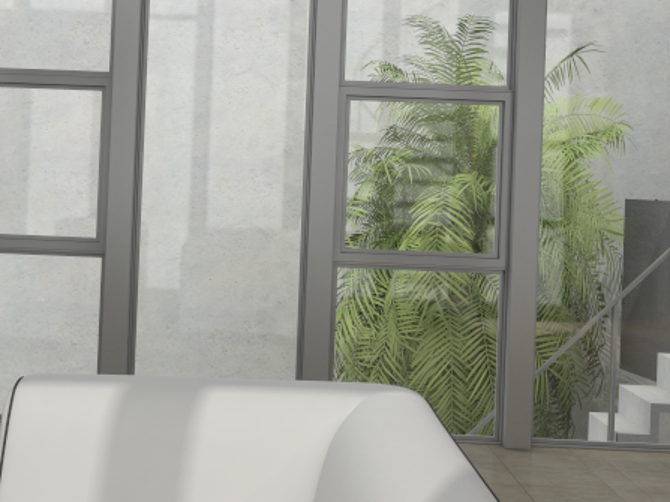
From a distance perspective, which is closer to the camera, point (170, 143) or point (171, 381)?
point (171, 381)

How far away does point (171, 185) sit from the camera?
609 centimetres

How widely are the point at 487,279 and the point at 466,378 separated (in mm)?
461

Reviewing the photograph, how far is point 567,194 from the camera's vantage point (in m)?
6.18

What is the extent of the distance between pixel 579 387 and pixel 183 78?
229 cm

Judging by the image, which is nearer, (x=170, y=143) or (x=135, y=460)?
(x=135, y=460)

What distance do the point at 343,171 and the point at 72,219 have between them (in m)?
1.27

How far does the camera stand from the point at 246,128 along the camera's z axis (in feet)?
20.0

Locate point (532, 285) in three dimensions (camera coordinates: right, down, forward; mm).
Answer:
(880, 149, 6080)

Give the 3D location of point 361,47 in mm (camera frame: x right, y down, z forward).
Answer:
(124, -938, 6095)

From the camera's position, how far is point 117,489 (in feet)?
9.43

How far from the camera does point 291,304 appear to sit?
242 inches

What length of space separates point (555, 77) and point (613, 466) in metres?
1.74

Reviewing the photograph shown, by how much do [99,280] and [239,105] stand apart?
103 cm

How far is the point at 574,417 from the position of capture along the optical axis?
6242 millimetres

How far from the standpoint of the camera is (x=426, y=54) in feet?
20.0

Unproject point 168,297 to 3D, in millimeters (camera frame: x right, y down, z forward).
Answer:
(-767, 214, 6116)

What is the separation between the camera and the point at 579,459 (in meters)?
5.98

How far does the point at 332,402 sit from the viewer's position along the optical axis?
296 cm

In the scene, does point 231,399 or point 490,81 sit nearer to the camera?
point 231,399

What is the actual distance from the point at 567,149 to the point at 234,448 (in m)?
3.62
